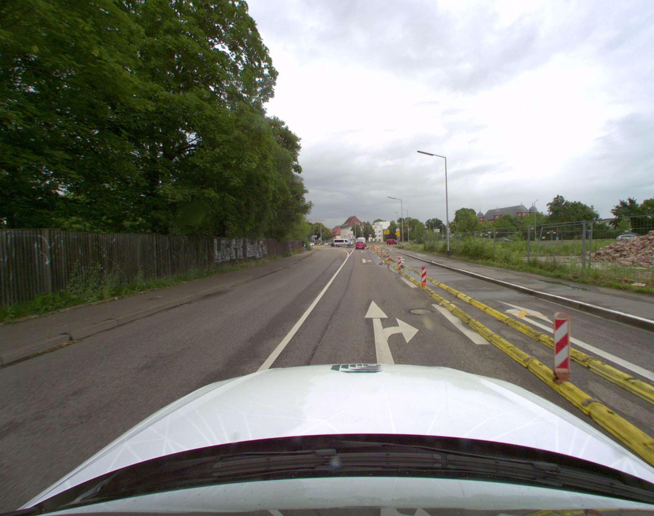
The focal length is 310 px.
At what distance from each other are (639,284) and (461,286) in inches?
175

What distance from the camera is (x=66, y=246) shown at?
29.1ft

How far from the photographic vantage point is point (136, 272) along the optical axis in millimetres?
11073

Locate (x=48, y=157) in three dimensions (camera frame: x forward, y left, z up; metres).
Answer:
(6.63, 5.60, 2.02)

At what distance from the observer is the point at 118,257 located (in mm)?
10630

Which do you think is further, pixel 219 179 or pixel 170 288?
pixel 219 179

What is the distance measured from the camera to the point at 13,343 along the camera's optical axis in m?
5.07

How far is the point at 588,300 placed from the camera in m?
6.37

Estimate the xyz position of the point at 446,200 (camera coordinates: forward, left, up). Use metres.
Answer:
(24.60, -10.04, 4.76)

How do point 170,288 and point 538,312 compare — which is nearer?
point 538,312

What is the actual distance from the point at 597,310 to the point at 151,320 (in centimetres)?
924

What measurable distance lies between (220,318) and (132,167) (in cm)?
639

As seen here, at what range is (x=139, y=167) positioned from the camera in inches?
399

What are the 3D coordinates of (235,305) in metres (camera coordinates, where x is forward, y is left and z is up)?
(7.73, 2.20, -1.14)

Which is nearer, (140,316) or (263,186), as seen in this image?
(140,316)

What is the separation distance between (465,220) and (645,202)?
6769cm

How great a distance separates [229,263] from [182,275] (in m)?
4.87

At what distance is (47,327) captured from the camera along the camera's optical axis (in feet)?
19.7

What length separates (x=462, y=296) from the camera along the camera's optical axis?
25.5 feet

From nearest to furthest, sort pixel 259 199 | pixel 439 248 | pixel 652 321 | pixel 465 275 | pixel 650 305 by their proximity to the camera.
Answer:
1. pixel 652 321
2. pixel 650 305
3. pixel 465 275
4. pixel 259 199
5. pixel 439 248

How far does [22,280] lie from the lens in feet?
25.6

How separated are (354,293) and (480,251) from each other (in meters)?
13.4

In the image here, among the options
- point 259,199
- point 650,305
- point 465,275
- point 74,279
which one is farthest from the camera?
point 259,199
